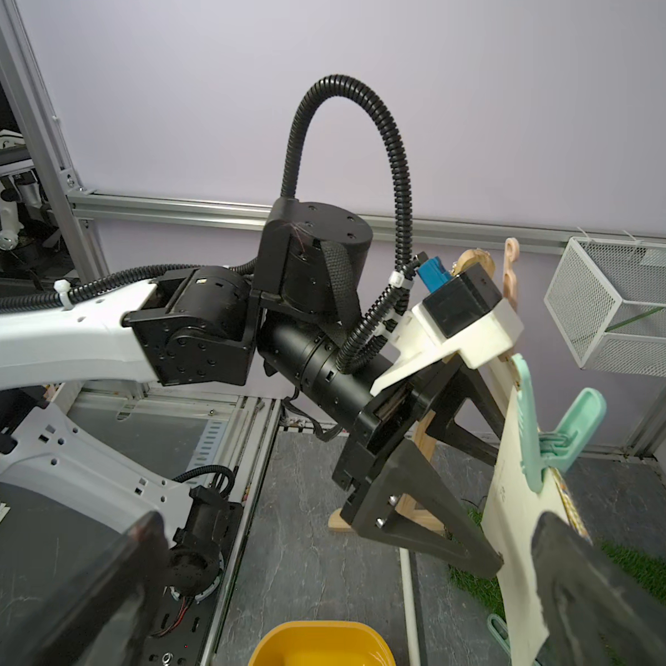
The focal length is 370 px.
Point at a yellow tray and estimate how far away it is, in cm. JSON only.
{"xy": [300, 644], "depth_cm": 44.6}
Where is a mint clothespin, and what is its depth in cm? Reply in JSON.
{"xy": [548, 449], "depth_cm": 17.1}
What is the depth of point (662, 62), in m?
0.42
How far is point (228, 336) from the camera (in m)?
0.23
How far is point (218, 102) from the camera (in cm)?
48.2
